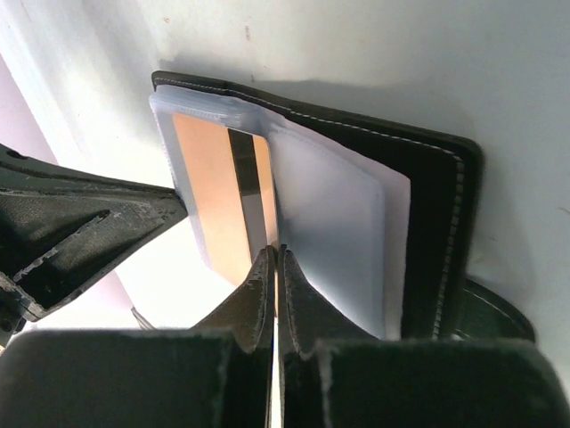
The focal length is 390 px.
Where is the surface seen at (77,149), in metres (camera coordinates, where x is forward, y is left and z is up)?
(0.455, 0.249, 0.077)

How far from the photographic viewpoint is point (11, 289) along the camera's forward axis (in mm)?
168

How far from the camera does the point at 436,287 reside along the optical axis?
0.107m

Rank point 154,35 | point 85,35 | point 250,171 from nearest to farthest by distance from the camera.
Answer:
point 250,171 → point 154,35 → point 85,35

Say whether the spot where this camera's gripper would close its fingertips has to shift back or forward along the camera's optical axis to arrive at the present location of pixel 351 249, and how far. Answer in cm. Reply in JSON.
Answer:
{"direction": "back", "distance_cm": 2.5}

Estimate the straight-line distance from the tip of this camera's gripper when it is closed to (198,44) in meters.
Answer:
0.090

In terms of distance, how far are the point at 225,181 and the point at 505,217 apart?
0.104 meters

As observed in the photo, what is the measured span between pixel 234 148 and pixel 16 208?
0.340 ft

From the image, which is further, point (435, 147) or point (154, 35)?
point (154, 35)

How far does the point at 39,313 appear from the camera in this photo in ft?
0.574

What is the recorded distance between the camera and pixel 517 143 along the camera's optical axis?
0.257 ft

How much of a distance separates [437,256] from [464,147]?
3.1 cm

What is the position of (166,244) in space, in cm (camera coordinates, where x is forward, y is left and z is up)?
(33.6, 10.4, -2.7)

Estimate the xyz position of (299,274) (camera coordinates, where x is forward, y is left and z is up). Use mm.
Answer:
(114, -4, -18)

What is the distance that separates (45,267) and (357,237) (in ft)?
0.498

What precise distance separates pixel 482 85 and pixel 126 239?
169 millimetres

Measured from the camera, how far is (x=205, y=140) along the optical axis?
0.155 metres

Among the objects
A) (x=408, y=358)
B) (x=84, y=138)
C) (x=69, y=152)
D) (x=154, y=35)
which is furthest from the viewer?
(x=69, y=152)

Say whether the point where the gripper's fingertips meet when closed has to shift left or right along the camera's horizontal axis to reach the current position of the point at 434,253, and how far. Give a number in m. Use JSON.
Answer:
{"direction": "right", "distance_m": 0.043}

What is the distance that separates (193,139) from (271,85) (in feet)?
0.156

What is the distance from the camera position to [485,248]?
3.75 inches

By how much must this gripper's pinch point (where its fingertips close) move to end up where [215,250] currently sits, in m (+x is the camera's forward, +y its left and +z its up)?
(0.046, 0.032, -0.001)

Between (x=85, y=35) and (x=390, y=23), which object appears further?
(x=85, y=35)

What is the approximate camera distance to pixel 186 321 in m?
0.425

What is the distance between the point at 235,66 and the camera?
14.0cm

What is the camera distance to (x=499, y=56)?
7.4 cm
